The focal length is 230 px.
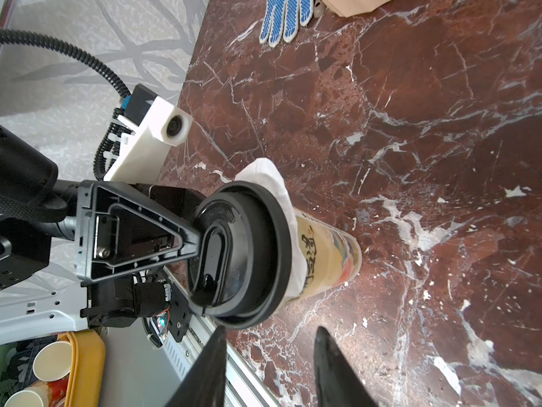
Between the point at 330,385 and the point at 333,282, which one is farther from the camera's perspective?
the point at 333,282

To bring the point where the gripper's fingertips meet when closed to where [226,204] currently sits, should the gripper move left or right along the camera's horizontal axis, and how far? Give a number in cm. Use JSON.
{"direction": "left", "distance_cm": 2.7}

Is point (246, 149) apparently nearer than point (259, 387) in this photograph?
No

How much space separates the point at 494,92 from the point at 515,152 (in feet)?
0.191

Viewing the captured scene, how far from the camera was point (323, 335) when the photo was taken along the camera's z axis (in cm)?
8.6

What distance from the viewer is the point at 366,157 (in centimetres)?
28.2

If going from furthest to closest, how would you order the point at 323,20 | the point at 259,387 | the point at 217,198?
the point at 323,20 > the point at 259,387 > the point at 217,198

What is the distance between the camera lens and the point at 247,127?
435 mm

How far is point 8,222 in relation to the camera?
0.664ft

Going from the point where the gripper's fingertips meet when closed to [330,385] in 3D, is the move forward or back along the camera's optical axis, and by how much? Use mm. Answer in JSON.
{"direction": "back", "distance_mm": 24}

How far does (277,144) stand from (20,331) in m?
0.460

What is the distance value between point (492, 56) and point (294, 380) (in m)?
0.394

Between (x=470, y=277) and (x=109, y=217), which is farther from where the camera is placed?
(x=470, y=277)

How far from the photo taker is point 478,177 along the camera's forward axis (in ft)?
0.702

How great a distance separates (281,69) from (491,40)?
0.900ft

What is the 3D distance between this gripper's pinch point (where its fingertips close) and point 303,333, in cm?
22.7

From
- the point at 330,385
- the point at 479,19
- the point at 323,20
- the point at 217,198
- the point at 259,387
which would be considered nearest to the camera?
the point at 330,385

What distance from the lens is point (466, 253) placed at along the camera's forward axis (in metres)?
0.210

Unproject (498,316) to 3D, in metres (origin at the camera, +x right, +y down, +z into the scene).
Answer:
(0.188, 0.087, 0.191)

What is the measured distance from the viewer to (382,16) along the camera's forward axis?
11.83 inches

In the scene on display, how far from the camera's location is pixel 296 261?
130 mm

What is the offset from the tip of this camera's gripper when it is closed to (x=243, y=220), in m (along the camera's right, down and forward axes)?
(-0.015, -0.042, 0.035)

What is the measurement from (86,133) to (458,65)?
0.744 meters

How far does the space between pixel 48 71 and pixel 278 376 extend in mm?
730

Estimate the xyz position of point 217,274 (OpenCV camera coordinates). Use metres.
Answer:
(-0.033, 0.040, 0.139)

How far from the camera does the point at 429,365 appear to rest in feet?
0.694

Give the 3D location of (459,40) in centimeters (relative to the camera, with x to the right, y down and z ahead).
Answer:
(19.7, -16.0, 24.3)
